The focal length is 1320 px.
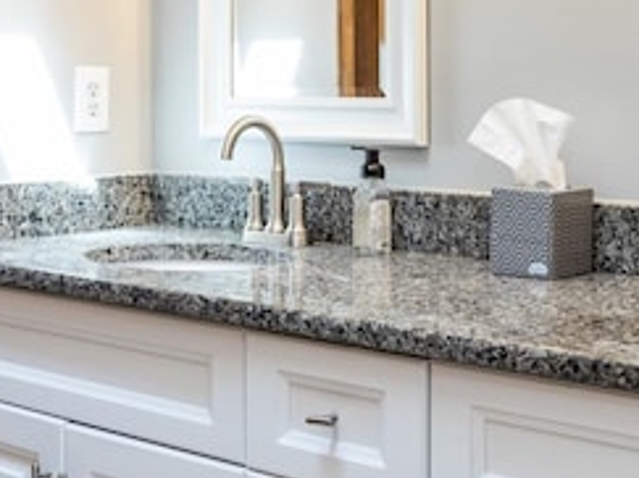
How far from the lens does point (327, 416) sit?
61.8 inches

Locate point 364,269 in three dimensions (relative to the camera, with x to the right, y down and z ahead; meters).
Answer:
(0.06, 0.04, 1.93)

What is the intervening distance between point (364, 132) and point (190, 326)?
60 centimetres

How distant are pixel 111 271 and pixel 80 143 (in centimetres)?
56

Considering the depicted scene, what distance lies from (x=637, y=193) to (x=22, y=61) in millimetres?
1051

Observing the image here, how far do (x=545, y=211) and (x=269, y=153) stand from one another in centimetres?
65

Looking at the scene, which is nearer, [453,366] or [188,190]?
[453,366]

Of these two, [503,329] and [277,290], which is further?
[277,290]

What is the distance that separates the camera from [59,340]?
1.88 m

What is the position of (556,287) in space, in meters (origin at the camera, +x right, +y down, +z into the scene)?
(0.31, 0.06, 1.77)

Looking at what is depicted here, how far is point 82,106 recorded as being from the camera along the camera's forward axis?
7.72 feet

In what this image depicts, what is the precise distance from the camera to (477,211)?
2.05 metres

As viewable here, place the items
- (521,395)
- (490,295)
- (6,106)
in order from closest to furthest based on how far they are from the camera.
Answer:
(521,395) → (490,295) → (6,106)

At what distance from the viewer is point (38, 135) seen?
2.28 meters

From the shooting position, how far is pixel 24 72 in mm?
2249

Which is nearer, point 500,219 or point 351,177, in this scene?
point 500,219

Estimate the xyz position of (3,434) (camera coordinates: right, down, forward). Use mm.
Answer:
(-472, 293, 1960)

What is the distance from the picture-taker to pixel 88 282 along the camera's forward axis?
179 centimetres

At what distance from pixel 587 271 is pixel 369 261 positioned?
0.32m

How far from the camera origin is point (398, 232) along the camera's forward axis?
7.00 feet

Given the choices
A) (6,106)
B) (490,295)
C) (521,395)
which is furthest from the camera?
(6,106)

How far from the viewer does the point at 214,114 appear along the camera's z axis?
2377 mm

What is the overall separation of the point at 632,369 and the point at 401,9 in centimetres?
95
